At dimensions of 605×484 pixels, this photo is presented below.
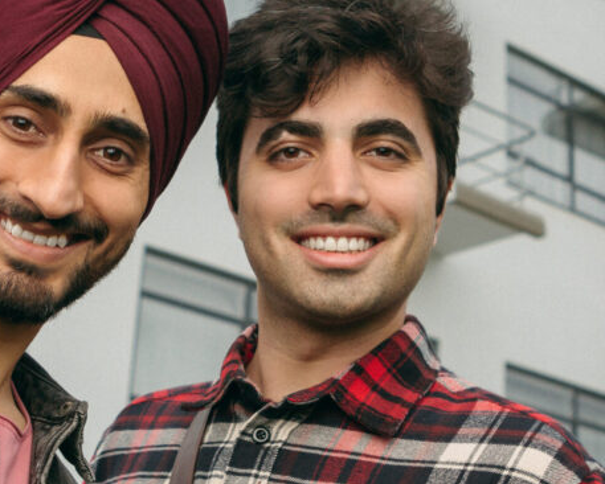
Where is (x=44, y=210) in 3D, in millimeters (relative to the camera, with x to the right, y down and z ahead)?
(-411, -50, 1971)

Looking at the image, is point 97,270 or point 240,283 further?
point 240,283

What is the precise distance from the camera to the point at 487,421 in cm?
243

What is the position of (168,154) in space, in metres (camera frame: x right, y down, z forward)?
(-0.24, -0.16, 2.24)

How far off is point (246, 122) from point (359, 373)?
639 mm

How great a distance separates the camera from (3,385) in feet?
6.95

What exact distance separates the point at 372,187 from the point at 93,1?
81 centimetres

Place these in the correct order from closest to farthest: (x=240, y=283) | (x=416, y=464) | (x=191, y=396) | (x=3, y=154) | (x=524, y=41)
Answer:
(x=3, y=154), (x=416, y=464), (x=191, y=396), (x=240, y=283), (x=524, y=41)

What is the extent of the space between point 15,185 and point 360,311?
0.90 meters

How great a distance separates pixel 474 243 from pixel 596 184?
318cm

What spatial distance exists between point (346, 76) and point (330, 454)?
33.1 inches

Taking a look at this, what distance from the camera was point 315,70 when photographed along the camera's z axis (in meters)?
2.72

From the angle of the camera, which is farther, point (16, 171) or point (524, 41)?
point (524, 41)

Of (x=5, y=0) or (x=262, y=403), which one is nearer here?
(x=5, y=0)

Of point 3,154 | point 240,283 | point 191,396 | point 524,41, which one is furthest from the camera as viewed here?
point 524,41

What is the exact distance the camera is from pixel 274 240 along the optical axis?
2.63 m

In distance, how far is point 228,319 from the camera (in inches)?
435

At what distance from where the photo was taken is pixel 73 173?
2.01m

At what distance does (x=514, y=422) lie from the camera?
7.83ft

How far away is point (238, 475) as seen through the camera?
2502mm

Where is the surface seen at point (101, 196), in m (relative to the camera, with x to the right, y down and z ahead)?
(-0.34, -0.08, 2.07)

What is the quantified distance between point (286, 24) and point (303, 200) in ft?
1.45

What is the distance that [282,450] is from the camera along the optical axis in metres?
2.52
